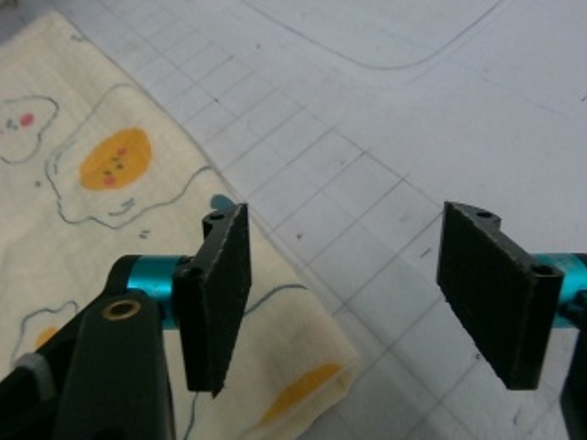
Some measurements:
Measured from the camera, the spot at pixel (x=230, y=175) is 0.17 m away.
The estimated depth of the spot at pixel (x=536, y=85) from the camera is 0.15 m.
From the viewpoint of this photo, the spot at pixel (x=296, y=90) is 0.18 m away.
